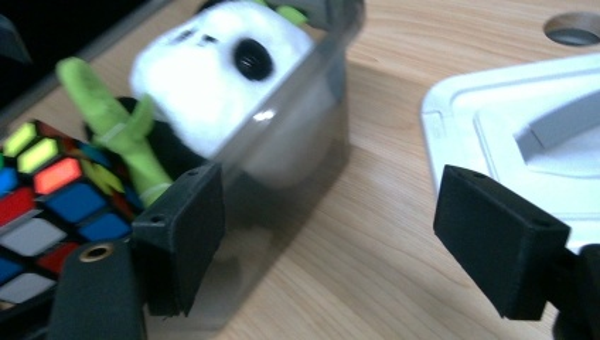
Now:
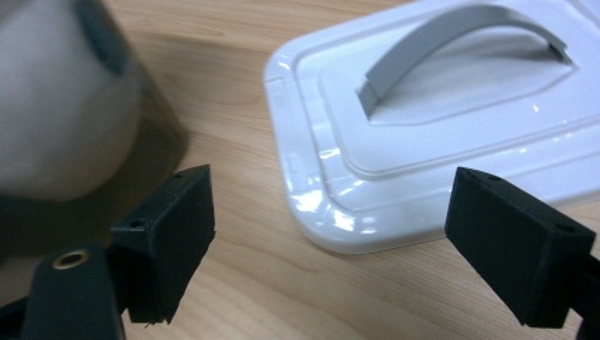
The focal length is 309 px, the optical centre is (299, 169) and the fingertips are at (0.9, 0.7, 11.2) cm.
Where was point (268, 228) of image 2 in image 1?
[421, 241]
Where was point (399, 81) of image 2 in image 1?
[572, 136]
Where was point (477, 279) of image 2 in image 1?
out of view
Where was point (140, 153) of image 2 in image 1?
[326, 161]
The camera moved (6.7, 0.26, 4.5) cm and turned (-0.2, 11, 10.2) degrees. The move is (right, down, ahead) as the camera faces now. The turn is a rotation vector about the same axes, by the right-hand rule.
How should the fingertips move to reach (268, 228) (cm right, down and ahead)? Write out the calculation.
Same point in image 1: (421, 241)
Lens distortion: small
With the camera's turn undone = (421, 241) rotated by (0.2, -11, -10.2) degrees = (367, 219)
Disparity in x = 367 - 268 = 99 px
Pixels from centre = 367 - 299 = 68 px
Depth = (focal length · move right - pixels from centre · move ahead) / disparity = (309 · 6.7 - 68 · 4.5) / 99 = (2070.3 - 306) / 99 = 1764.3 / 99 = 17.8 cm
Right of the camera = (x - centre x) · depth / focal length = (268 - 299) · 17.8 / 309 = -1.8 cm
Down from the camera = (y - centre y) · depth / focal length = (228 - 169) · 17.8 / 309 = 3.4 cm
From the fingertips = (right, down, depth) - fingertips = (-1.8, 3.4, 17.8) - (0.9, 0.7, 11.2) = (-2.7, 2.7, 6.6) cm
Between the fingers? no
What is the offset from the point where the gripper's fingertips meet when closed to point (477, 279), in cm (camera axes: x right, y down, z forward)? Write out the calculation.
Same point in image 1: out of view, so can't triangulate
Estimated depth ≈ 14.4 cm
Right of the camera = (x - centre x) · depth / focal length = (477 - 299) · 14.4 / 309 = 8.3 cm
Down from the camera = (y - centre y) · depth / focal length = (279 - 169) · 14.4 / 309 = 5.1 cm
From the fingertips = (right, down, depth) - fingertips = (8.3, 5.1, 14.4) - (0.9, 0.7, 11.2) = (7.4, 4.4, 3.2) cm
Between the fingers? no
